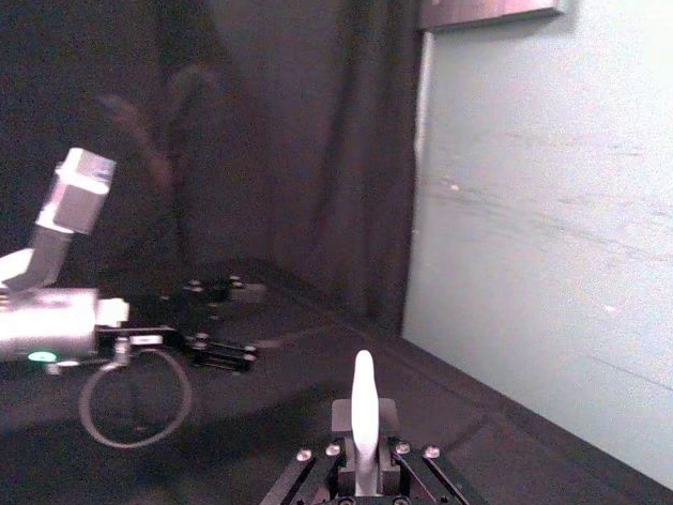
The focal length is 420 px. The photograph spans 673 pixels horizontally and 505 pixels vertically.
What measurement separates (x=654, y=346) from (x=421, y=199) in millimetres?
493

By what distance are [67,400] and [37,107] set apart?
1.508ft

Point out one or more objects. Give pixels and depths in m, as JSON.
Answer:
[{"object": "spoon handle", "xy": [364, 408], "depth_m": 0.139}]

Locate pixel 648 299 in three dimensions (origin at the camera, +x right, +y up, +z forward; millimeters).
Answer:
(466, -69, 625)

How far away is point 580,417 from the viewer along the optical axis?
2.386ft

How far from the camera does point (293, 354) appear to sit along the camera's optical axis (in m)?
0.55

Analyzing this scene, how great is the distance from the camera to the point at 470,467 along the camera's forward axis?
388mm

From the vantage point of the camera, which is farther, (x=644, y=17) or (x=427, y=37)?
(x=427, y=37)

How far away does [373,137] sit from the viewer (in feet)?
2.87

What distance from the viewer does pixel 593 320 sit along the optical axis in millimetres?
689

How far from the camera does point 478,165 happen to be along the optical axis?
0.81 meters

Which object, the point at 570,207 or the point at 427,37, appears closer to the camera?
the point at 570,207

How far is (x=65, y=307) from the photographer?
331mm

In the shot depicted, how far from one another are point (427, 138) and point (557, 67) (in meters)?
0.28

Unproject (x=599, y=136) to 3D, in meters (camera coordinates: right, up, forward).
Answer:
(0.404, 0.179, 0.645)

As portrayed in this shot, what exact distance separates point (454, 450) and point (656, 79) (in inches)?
22.48

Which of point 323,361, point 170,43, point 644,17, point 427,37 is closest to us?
point 323,361

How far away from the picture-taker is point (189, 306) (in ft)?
1.28
